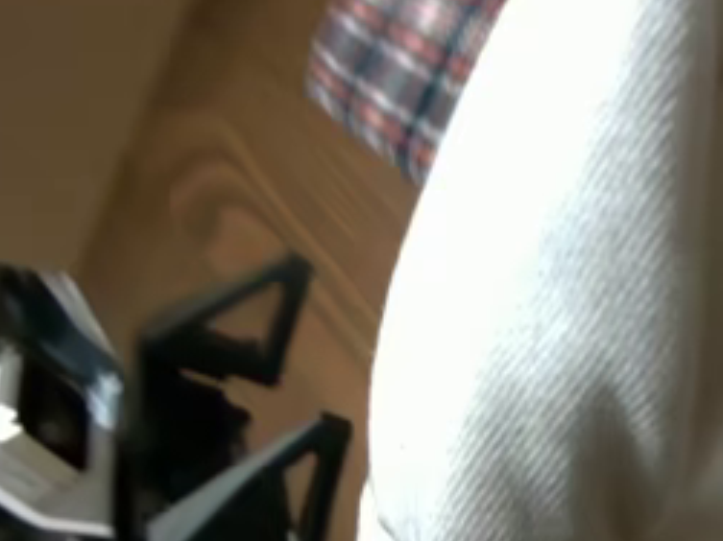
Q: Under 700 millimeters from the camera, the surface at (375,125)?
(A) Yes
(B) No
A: (A) Yes
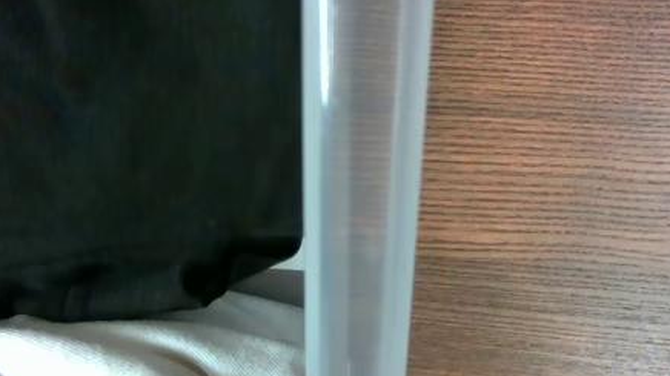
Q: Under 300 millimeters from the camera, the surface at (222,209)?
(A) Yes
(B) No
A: (A) Yes
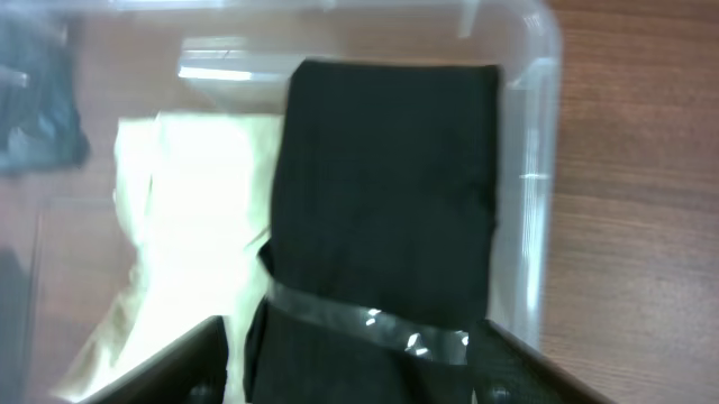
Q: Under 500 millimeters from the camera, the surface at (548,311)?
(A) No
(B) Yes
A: (B) Yes
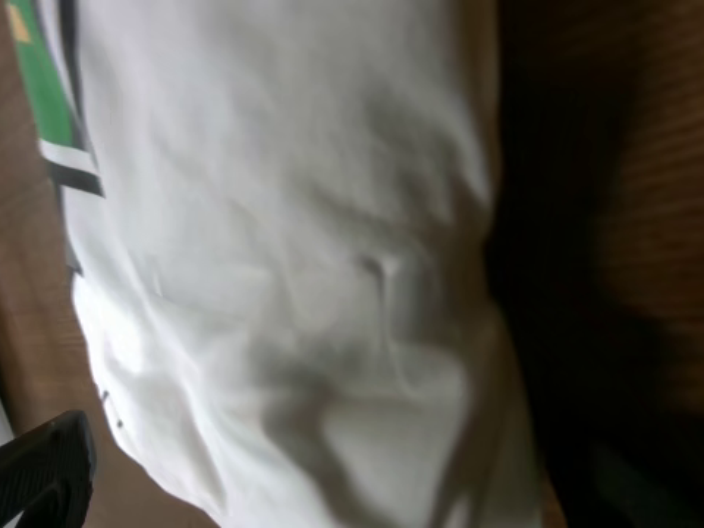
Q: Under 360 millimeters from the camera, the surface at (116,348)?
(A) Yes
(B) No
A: (A) Yes
